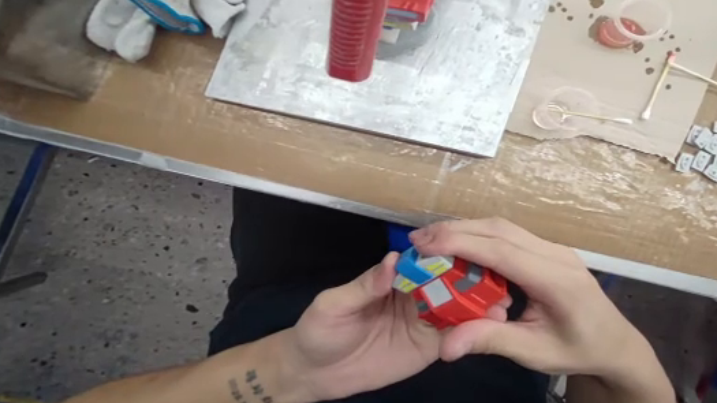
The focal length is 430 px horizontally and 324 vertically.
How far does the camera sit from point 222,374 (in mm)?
287

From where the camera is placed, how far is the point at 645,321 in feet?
3.673

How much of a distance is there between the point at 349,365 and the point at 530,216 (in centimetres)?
17.2

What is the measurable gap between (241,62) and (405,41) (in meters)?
0.110

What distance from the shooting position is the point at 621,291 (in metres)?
1.077

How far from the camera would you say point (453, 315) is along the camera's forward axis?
209 mm

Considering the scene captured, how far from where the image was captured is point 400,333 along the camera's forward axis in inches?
10.54

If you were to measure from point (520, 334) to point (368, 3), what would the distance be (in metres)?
0.199

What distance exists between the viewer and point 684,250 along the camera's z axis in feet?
0.999

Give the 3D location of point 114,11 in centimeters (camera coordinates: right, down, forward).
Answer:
(-14.8, -15.5, 26.9)

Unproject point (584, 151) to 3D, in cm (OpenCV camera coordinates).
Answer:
(16.9, -4.8, 29.4)

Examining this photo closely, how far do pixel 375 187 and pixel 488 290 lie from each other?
0.426ft

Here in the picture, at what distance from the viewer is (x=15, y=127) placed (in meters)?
0.312

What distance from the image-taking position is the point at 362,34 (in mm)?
140

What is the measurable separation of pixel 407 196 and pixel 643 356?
0.182 meters

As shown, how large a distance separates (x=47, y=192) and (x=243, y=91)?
1.023 metres

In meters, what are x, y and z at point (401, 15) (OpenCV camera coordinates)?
(0.021, -0.120, 0.195)

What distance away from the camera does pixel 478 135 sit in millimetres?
278
